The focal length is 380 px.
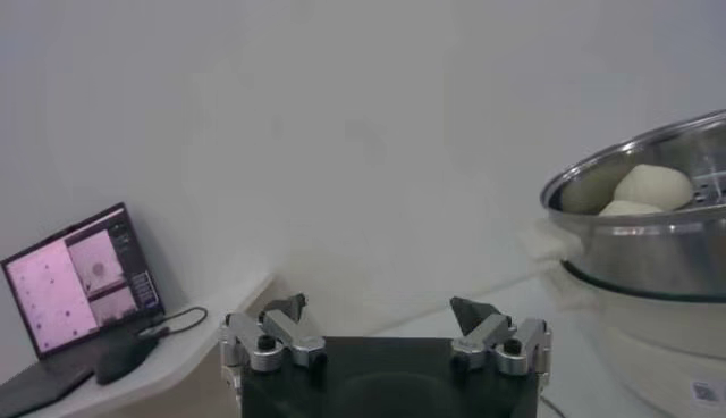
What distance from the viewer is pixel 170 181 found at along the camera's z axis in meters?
0.81

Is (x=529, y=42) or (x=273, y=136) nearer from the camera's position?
(x=529, y=42)

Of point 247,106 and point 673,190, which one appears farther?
point 247,106

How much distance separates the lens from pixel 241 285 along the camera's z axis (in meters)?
0.79

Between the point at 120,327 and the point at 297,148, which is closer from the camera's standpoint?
the point at 297,148

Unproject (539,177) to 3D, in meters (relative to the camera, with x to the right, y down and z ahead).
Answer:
(0.320, -0.068, 0.677)

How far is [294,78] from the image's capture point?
724 mm

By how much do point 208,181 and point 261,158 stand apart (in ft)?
0.44

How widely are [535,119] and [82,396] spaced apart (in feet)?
2.76

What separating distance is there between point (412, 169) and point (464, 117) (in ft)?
0.44

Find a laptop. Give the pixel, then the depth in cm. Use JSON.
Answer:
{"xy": [79, 278], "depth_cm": 86.0}

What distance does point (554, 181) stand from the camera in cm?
47.2

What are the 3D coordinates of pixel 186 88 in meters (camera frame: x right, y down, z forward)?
(-0.365, -0.262, 0.769)

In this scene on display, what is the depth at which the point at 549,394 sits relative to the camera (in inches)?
17.30

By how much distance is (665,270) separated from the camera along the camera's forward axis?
291 millimetres

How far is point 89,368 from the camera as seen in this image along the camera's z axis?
62.8 centimetres

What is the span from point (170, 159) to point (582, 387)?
2.725 ft

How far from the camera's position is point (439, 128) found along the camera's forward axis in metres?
0.69
